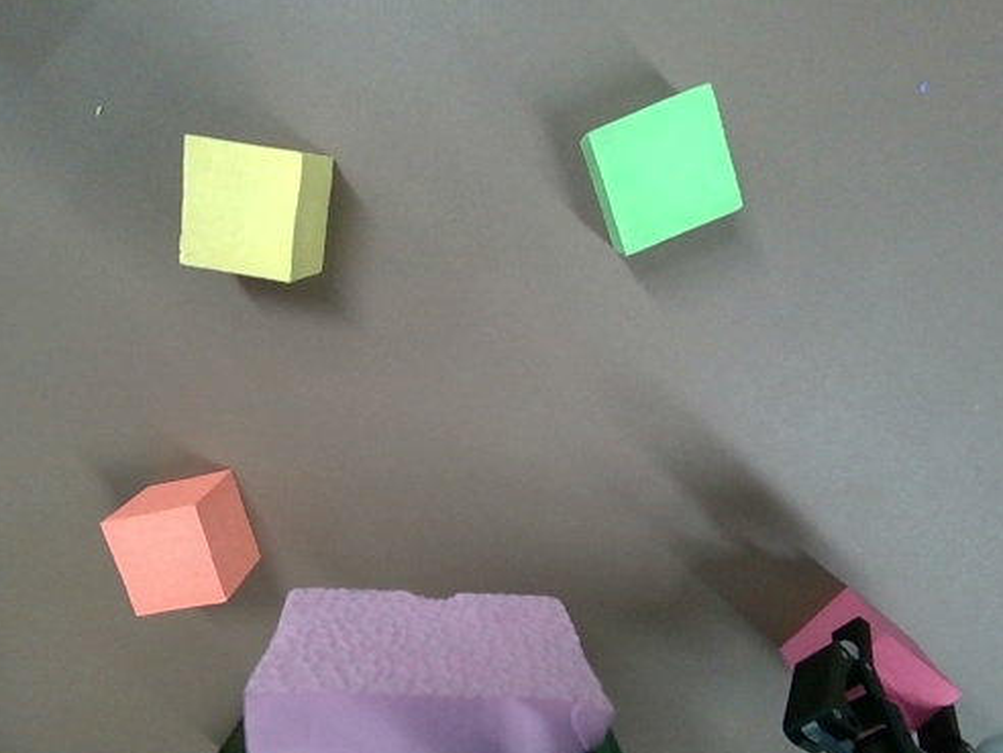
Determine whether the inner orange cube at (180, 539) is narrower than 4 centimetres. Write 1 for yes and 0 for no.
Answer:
0
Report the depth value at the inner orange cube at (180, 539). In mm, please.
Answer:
449 millimetres.
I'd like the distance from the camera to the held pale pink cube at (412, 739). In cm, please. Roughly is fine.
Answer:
12 centimetres.
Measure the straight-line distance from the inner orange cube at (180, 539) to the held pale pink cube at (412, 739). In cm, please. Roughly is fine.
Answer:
36 centimetres.
